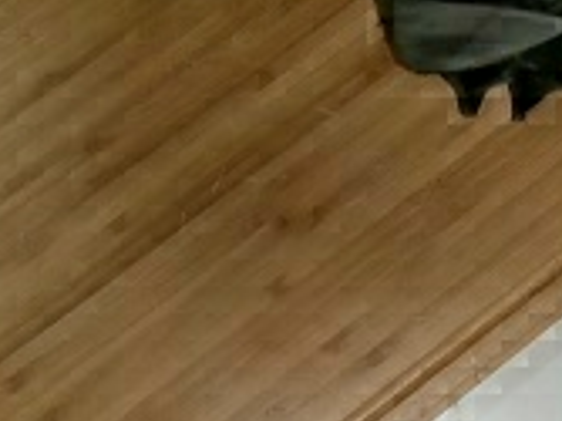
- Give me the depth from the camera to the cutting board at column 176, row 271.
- about 46.4 cm
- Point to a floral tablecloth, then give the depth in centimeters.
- I'd need a view that shows the floral tablecloth, and this one doesn't.
